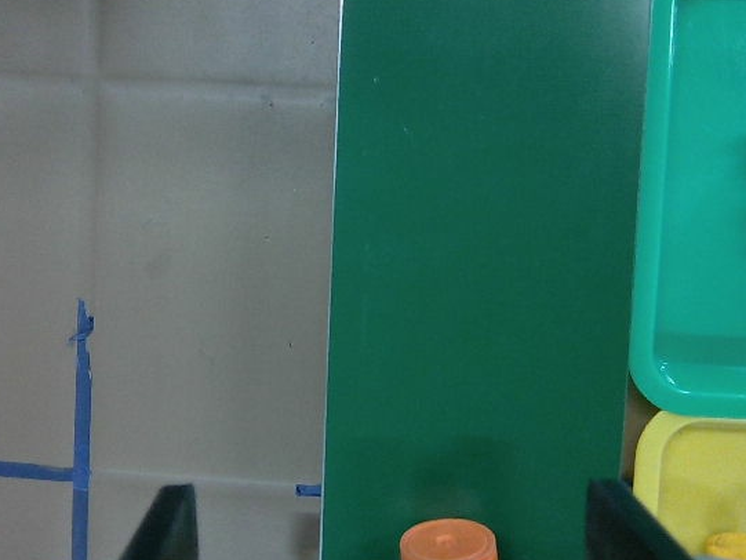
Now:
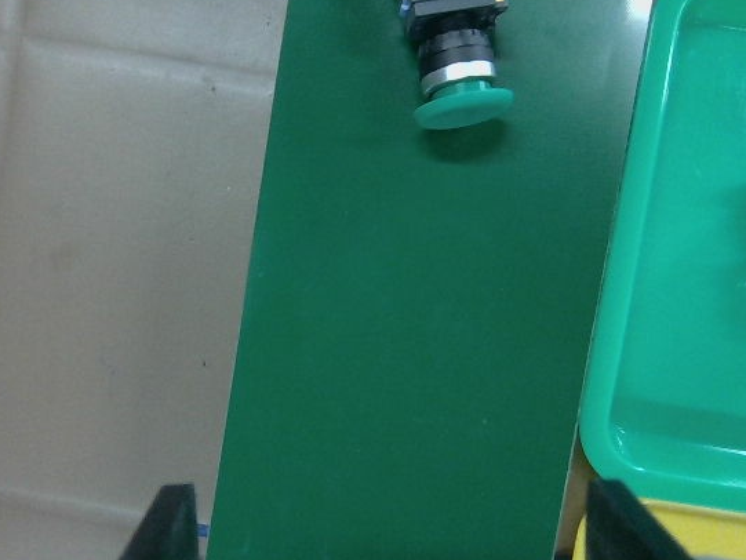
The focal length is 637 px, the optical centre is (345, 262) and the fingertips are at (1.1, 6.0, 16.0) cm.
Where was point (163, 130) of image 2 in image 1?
[231, 146]
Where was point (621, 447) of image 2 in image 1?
[666, 375]
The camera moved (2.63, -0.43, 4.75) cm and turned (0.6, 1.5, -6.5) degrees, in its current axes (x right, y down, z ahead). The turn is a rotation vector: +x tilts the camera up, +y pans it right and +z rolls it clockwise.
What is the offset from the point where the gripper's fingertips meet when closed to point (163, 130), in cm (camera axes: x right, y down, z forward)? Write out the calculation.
Match in image 1: (231, 146)
Lens distortion: small
Corrected for the turn = (231, 146) rotated by (-0.6, -1.5, 6.5) degrees = (228, 139)
Parallax in x = 228 − 163 = 65 px
Pixels from centre = 228 − 345 = -117 px
Depth = (focal length × move right − pixels from centre × move ahead) / parallax = (637 × 2.63 − (-117) × 4.75) / 65 = (1675.31 − (-555.75)) / 65 = 2231.06 / 65 = 34.3 cm
Right of the camera = (x − centre x) × depth / focal length = (163 − 345) × 34.3 / 637 = -9.8 cm
Down from the camera = (y − centre y) × depth / focal length = (130 − 262) × 34.3 / 637 = -7.1 cm
From the fingertips = (right, down, depth) − fingertips = (-9.8, -7.1, 34.3) − (1.1, 6.0, 16.0) = (-10.9, -13.1, 18.3) cm
Would closing now pinch that exact spot? no
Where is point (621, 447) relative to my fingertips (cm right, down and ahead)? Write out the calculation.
Match in image 1: (666, 375)
Lens distortion: small
Corrected for the turn = (666, 375) rotated by (-0.6, -1.5, 6.5) degrees = (631, 415)
Parallax in y = 415 − 447 = -32 px
Pixels from centre = 415 − 262 = 153 px
Depth = (focal length × move down − pixels from centre × move ahead) / parallax = (637 × (-0.43) − 153 × 4.75) / (-32) = (-273.91 − 726.75) / (-32) = -1000.66 / (-32) = 31.3 cm
Right of the camera = (x − centre x) × depth / focal length = (621 − 345) × 31.3 / 637 = 13.6 cm
Down from the camera = (y − centre y) × depth / focal length = (447 − 262) × 31.3 / 637 = 9.1 cm
From the fingertips = (right, down, depth) − fingertips = (13.6, 9.1, 31.3) − (1.1, 6.0, 16.0) = (12.5, 3.1, 15.3) cm
Would closing now pinch that exact spot? no
